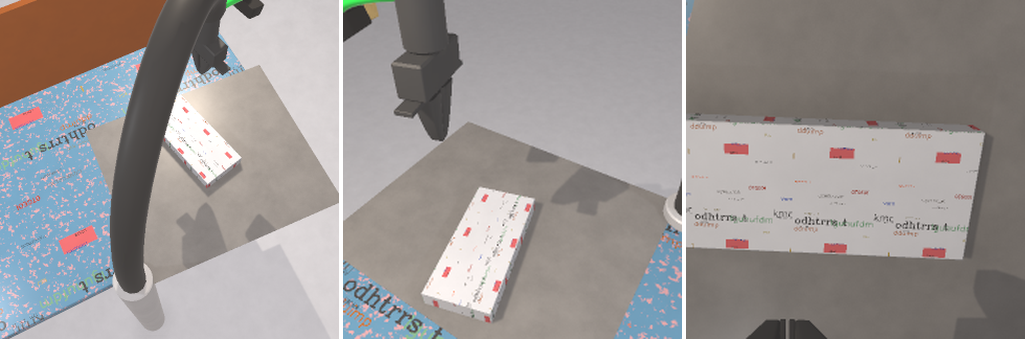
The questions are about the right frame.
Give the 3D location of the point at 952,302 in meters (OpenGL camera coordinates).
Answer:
(0.090, -0.125, -0.438)

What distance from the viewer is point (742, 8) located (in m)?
0.341

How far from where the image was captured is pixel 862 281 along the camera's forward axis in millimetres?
423

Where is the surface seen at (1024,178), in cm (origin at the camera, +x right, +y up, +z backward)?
(14.2, -0.8, -40.6)

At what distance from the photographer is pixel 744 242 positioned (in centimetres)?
36.9

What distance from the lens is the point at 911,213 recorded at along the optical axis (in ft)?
1.229

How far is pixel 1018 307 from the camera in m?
0.446

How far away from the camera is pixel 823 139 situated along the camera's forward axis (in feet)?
1.144

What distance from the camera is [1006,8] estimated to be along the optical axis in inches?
14.25

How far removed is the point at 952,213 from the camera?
1.240 ft

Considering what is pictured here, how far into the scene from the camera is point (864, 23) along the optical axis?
35.4cm
